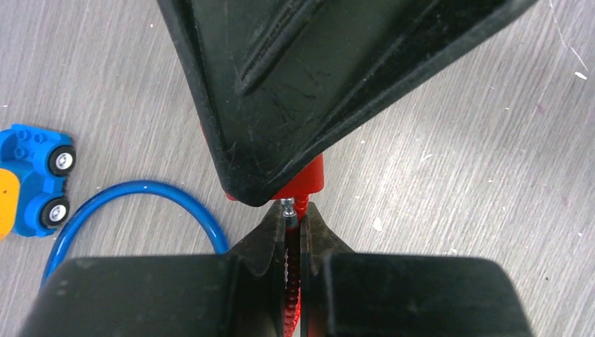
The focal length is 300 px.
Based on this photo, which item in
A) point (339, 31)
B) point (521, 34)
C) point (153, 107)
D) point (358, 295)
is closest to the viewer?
point (358, 295)

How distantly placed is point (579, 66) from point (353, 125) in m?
0.258

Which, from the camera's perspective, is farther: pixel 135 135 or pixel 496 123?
pixel 135 135

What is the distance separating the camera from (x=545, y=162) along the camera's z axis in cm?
22.8

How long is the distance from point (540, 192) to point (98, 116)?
378 mm

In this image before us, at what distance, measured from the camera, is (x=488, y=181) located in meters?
0.234

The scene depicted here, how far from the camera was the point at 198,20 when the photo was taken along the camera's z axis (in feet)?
0.187

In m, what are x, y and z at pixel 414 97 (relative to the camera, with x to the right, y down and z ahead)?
(0.092, -0.057, 0.239)

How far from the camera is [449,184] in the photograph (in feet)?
0.780

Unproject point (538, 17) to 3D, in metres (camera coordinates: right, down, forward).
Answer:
(0.180, -0.114, 0.224)

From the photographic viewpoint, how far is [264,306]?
0.063 meters

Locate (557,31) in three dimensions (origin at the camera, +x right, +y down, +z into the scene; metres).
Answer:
(0.193, -0.102, 0.223)

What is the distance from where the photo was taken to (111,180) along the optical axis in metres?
0.278

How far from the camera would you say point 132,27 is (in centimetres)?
26.9

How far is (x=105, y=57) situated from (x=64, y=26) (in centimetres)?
5.1

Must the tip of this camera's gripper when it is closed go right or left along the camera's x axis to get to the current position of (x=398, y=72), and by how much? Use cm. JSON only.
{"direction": "right", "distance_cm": 2.3}

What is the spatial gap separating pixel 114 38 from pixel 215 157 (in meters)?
0.267

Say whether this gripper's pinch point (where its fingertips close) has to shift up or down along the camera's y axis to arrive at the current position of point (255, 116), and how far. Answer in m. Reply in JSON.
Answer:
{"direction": "up", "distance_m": 0.030}

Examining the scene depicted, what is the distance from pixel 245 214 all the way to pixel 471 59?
219 millimetres

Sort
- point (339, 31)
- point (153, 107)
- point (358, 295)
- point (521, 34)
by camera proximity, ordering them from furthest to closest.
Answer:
point (153, 107) → point (521, 34) → point (339, 31) → point (358, 295)

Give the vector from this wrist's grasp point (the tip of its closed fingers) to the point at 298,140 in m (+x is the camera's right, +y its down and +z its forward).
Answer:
(0.003, -0.025, -0.075)

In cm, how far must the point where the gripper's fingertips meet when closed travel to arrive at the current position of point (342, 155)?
11.1

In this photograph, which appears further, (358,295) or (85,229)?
(85,229)

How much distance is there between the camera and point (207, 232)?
0.837ft

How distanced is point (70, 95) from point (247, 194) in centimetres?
28.7

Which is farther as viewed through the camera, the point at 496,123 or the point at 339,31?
the point at 496,123

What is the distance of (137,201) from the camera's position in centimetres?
27.5
